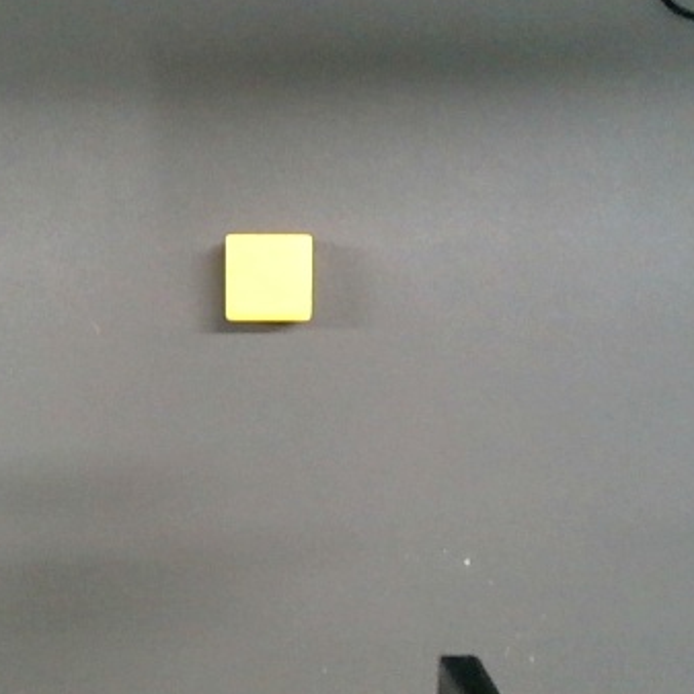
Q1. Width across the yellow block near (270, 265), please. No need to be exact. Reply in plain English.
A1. The real width of the yellow block near (270, 265) is roughly 5 centimetres.

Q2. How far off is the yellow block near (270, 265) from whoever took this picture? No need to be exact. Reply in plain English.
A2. The z-distance from the camera to the yellow block near (270, 265) is 46 centimetres.

